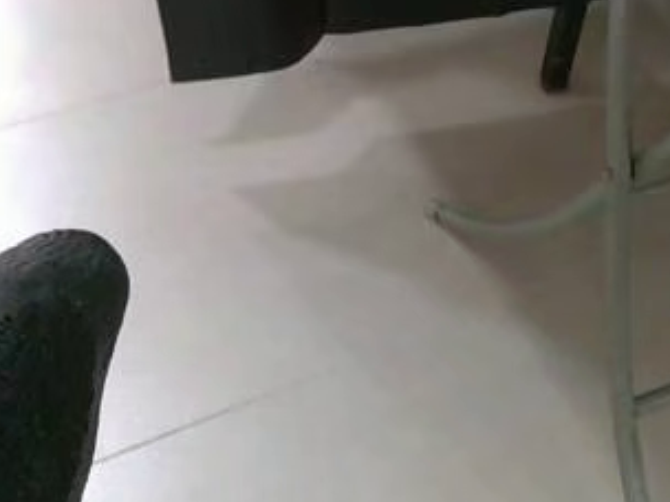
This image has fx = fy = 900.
| the point at x=27, y=388 compared to the thin metal table leg near x=620, y=353, nearer | The point at x=27, y=388. |
| distance between the point at x=448, y=483 and the point at x=58, y=483 | 87.4 cm. |
| more distant: the point at x=228, y=481 or the point at x=1, y=357 | The point at x=228, y=481. |
| closest between the point at x=20, y=300 and the point at x=448, y=483 | The point at x=20, y=300. |
| the point at x=58, y=483 range from camera | 8.1 cm. |
